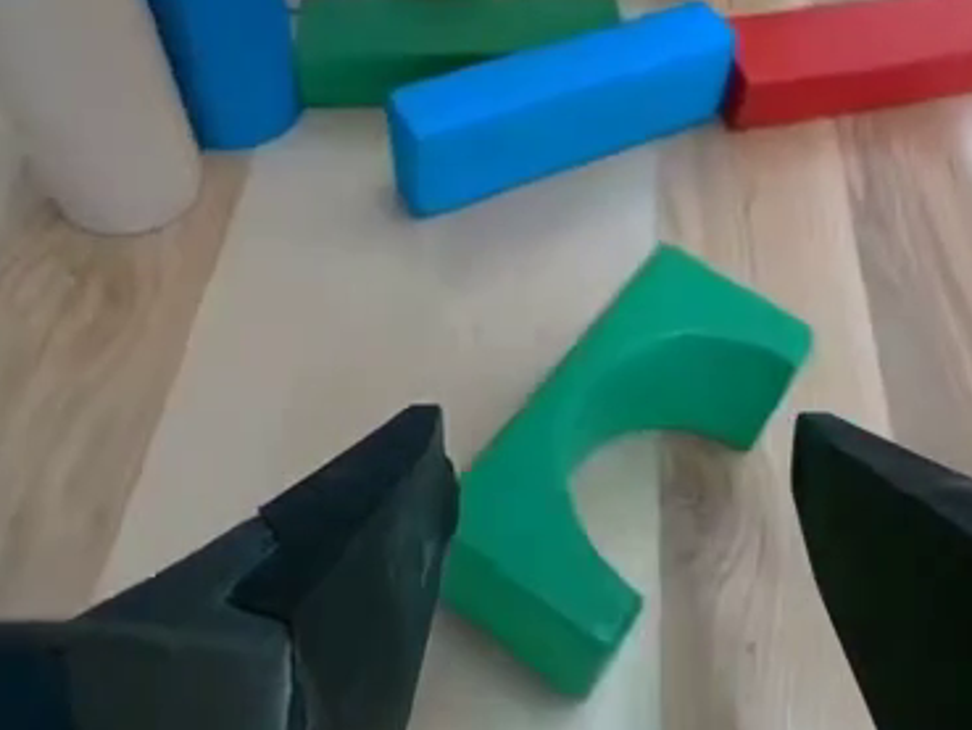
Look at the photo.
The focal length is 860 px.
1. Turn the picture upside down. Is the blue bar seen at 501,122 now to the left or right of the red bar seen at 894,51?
right
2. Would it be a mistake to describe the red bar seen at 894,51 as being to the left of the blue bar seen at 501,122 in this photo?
yes
